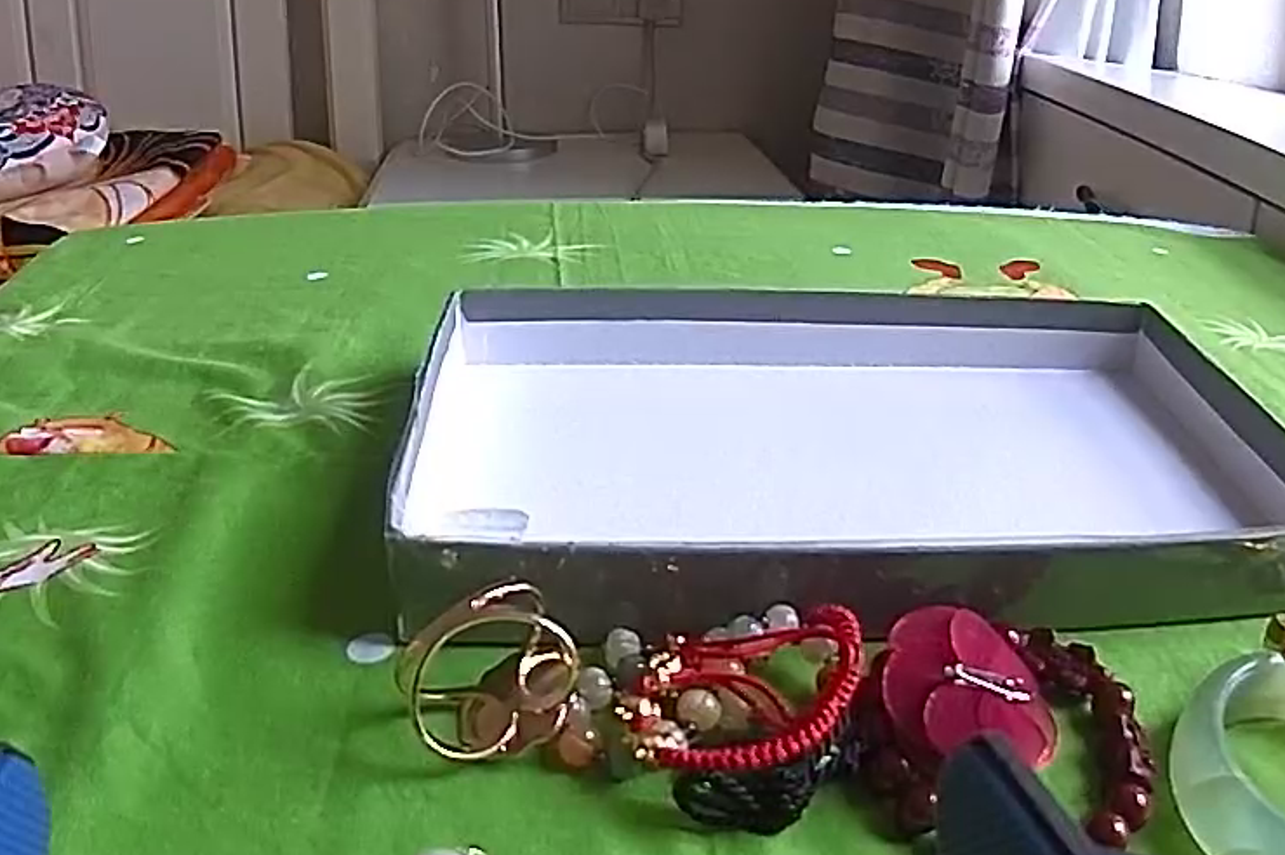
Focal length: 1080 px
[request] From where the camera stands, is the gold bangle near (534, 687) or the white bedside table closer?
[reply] the gold bangle
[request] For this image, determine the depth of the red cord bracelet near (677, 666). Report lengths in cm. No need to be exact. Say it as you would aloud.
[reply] twenty-five centimetres
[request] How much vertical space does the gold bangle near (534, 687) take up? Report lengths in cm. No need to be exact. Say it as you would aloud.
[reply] three centimetres
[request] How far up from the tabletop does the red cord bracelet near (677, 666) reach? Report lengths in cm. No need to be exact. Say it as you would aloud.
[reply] two centimetres
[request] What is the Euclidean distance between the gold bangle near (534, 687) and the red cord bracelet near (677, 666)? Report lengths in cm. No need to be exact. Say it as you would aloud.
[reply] three centimetres
